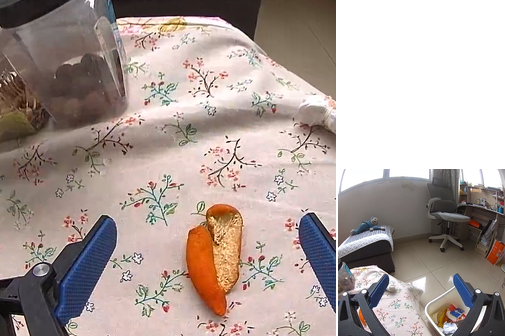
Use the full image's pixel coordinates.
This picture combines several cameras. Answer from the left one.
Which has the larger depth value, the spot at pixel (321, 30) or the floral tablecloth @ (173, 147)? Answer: The spot at pixel (321, 30)
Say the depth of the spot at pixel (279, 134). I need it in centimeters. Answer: 23.0 cm
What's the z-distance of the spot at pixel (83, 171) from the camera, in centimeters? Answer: 23.5 cm
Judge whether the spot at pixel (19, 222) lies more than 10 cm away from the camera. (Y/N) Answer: Y
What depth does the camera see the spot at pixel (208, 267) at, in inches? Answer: 6.8 in
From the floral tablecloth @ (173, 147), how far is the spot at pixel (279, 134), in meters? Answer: 0.108 m
